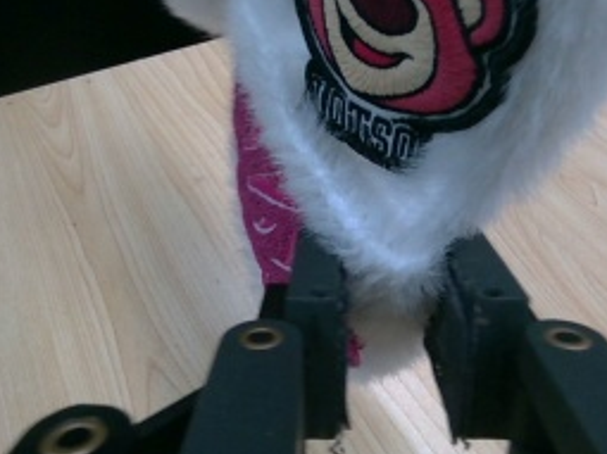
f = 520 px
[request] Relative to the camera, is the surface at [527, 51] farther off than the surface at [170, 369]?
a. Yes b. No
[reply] b. No
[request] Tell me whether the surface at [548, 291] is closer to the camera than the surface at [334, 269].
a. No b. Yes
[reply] a. No
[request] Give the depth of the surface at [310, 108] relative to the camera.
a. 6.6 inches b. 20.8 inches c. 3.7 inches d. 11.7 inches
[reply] c. 3.7 inches
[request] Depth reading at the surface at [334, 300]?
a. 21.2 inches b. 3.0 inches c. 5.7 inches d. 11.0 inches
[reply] b. 3.0 inches
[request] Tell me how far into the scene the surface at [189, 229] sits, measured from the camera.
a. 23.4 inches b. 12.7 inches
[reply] b. 12.7 inches
